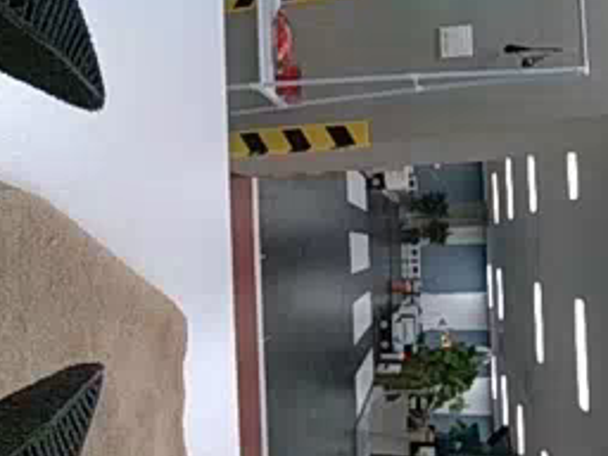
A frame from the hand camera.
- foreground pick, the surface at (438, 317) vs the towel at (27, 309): The towel at (27, 309)
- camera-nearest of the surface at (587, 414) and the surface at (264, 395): The surface at (264, 395)
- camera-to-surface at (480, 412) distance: 9.10 m
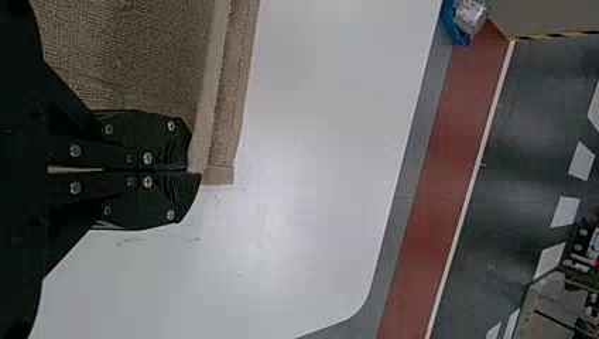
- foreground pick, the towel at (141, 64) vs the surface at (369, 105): The towel at (141, 64)
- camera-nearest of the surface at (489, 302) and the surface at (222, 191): The surface at (222, 191)
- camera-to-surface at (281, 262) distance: 0.32 m
